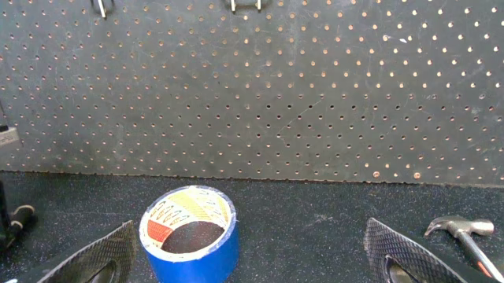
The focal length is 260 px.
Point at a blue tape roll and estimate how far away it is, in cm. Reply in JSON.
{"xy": [205, 266], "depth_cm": 21.4}
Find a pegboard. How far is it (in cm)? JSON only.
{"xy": [327, 90], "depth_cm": 30.3}
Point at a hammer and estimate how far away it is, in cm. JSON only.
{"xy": [459, 226], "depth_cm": 26.2}
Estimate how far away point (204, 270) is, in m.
0.215
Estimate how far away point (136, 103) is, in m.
0.337
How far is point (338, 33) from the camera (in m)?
0.280
